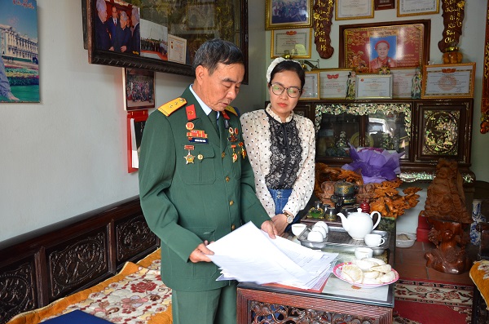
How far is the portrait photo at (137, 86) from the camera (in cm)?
247.1
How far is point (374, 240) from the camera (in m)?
1.667
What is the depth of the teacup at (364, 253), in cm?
159.2
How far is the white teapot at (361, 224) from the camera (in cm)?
178.9
